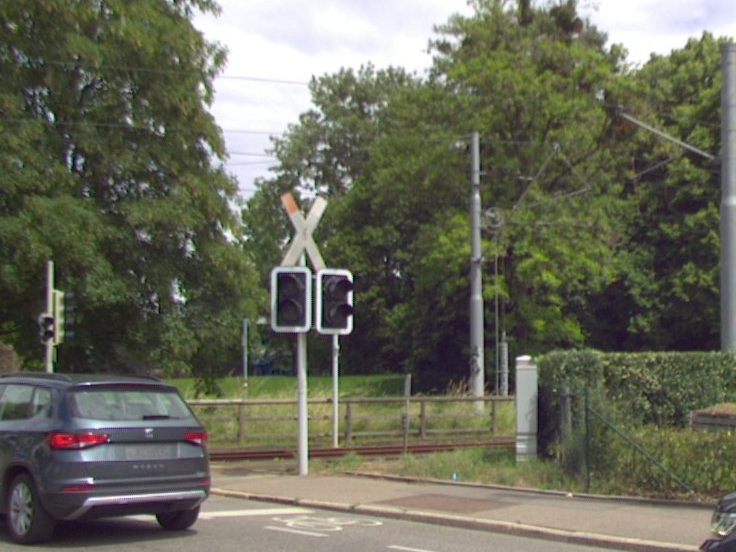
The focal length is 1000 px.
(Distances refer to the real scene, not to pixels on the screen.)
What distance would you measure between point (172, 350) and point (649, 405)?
18488 millimetres

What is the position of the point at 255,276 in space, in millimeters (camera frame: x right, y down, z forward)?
(-3539, 57, 32809)

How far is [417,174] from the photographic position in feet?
122

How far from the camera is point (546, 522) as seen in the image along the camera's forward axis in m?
10.0

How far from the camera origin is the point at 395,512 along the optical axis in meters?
11.3

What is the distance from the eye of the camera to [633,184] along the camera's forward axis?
48.5 m

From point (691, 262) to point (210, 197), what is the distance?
20211mm

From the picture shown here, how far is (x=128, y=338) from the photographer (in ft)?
106

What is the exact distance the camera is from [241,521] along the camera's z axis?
11199 millimetres

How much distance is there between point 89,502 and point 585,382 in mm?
6819

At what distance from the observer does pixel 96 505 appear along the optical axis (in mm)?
8787

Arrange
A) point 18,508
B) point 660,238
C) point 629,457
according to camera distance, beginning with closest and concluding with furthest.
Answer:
point 18,508
point 629,457
point 660,238

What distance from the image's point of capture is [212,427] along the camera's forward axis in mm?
9566

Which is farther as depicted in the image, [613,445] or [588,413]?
[588,413]

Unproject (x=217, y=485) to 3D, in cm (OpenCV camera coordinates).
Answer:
(-140, 192, 946)

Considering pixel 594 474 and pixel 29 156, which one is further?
pixel 29 156

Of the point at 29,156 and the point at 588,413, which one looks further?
the point at 29,156

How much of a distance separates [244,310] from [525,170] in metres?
11.2

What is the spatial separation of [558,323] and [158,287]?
1531cm

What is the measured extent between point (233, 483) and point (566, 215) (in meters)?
26.3

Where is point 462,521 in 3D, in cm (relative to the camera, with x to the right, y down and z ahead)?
(101, 255, 1046)

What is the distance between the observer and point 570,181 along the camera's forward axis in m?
38.6

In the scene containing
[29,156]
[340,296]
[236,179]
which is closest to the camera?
[340,296]
